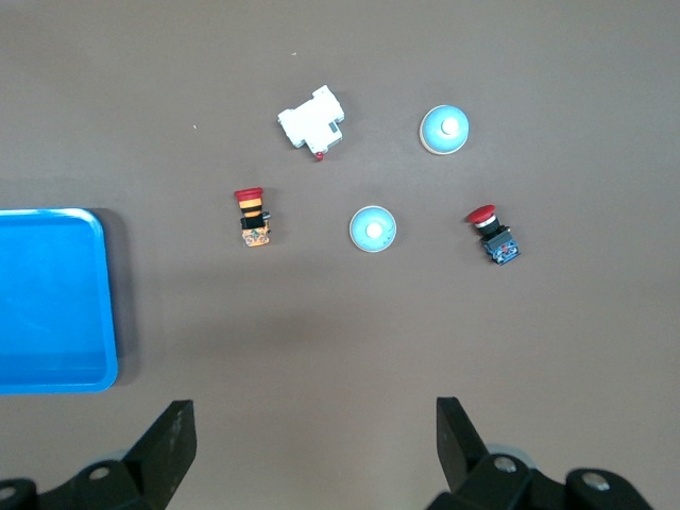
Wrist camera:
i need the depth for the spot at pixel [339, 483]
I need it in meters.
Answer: 0.628 m
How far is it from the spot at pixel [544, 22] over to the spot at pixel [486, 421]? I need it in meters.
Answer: 0.560 m
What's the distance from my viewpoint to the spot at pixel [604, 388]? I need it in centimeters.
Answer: 59.9 cm
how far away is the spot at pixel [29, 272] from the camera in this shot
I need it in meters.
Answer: 0.589 m
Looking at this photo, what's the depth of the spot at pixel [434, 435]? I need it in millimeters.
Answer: 614 mm
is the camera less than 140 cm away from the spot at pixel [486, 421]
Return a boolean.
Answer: true
